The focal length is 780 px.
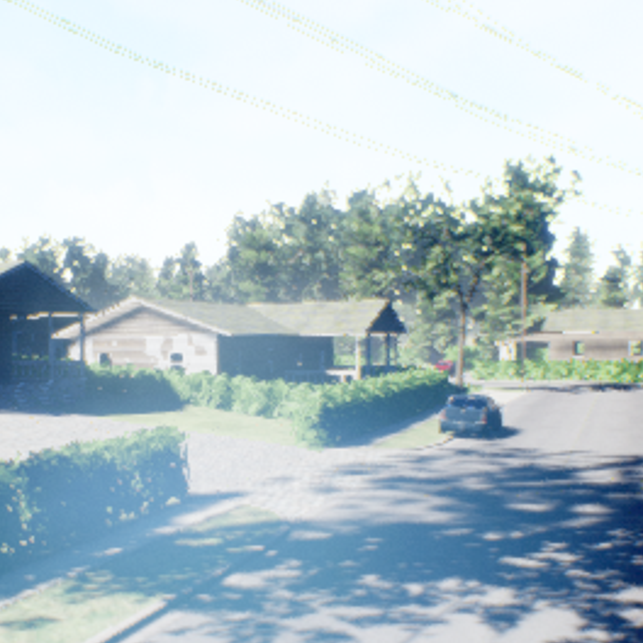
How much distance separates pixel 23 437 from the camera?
25.8 metres

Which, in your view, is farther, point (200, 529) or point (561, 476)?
point (561, 476)

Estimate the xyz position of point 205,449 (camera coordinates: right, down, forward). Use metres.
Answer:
(-4.12, 4.56, 26.66)

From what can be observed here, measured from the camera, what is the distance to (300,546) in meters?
15.0

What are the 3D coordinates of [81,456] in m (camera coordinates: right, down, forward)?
(-5.00, 2.84, 15.40)

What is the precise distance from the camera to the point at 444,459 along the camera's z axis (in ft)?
87.3

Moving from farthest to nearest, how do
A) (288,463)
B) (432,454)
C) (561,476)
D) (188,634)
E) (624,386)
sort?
(624,386), (432,454), (288,463), (561,476), (188,634)

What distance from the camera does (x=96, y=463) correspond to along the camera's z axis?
15391 mm

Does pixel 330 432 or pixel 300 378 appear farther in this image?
pixel 300 378

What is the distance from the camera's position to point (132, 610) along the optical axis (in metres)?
10.8

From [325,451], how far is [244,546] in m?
13.8

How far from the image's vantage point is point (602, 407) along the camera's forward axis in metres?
46.4

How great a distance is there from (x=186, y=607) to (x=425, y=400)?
109 feet

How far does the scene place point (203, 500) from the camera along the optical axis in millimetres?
18798

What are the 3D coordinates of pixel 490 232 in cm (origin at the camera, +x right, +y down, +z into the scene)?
(1135, -584, 5891)

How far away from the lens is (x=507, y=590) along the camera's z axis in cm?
1268

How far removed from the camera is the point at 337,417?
97.1 feet

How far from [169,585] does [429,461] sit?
15.1 meters

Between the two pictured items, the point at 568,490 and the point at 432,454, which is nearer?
the point at 568,490

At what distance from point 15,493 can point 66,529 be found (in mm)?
1730

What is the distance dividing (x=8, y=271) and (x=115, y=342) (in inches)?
509

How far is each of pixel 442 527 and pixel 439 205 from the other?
128ft

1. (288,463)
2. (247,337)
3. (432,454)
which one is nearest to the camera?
(288,463)
